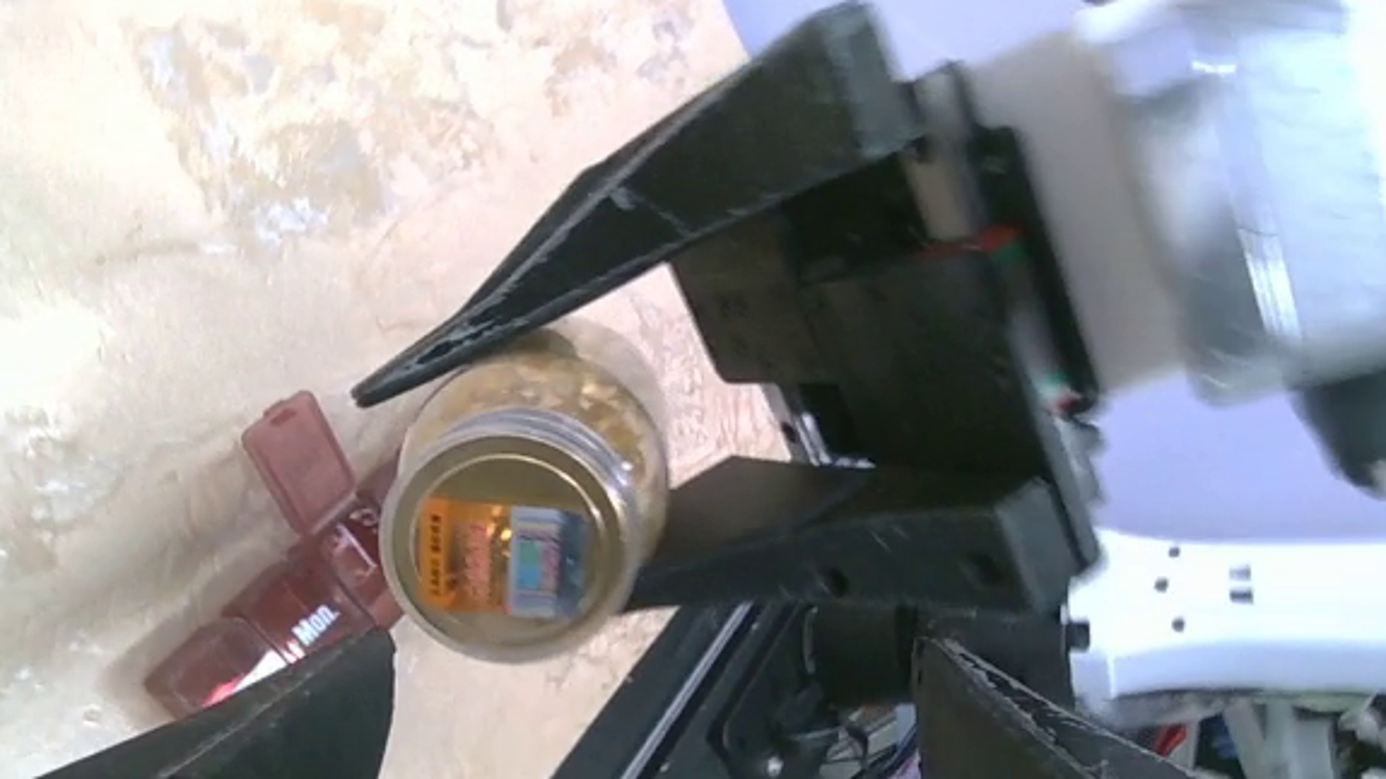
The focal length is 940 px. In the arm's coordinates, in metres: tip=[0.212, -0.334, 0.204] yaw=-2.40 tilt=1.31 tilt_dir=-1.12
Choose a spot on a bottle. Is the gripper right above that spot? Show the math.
Bottle: at (526, 507)
Where the gripper would land: (173, 732)
Error right in the image: about -0.021 m (measured parallel to the ground, though from here the point appears right of the landing spot)
Error up in the image: about 0.020 m
Image right, in the arm's axes = (cos(yaw), sin(yaw)) = (cos(-2.40), sin(-2.40)) = (-0.737, -0.675)
Image up, in the arm's axes = (-sin(yaw), cos(yaw)) = (0.675, -0.737)
Move = error right * image right + error up * image up = -0.021 * (-0.737, -0.675) + 0.020 * (0.675, -0.737) = (0.029, -0.001) m
Goal = tip + move = (0.212, -0.334) + (0.029, -0.001) = (0.241, -0.335) m
Distance to move = sqrt(0.029^2 + (-0.001)^2) = 0.029 m
Lined up (within 0.02 m)? 0.029 >= 0.02, so no
